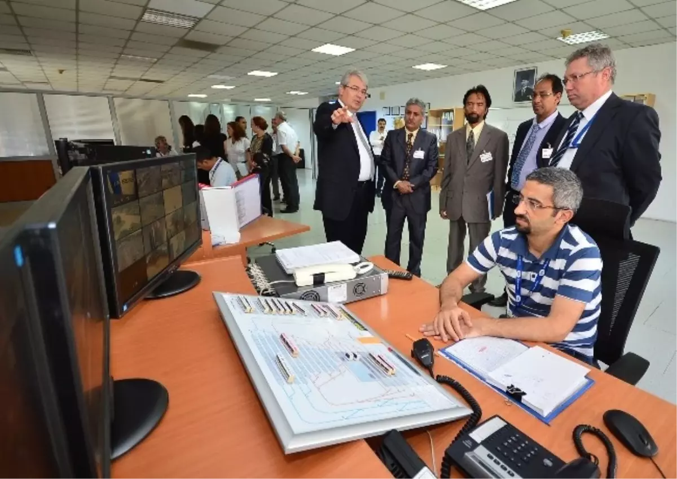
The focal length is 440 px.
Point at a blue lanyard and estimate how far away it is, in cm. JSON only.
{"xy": [519, 282], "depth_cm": 130.0}
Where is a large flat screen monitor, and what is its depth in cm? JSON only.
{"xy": [146, 227], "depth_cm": 98.5}
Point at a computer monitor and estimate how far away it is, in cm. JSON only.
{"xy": [83, 329], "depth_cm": 48.5}
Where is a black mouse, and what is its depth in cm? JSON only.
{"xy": [630, 433], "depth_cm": 73.1}
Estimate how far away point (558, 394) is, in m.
0.82
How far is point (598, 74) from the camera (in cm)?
176.4
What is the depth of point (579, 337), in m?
1.17
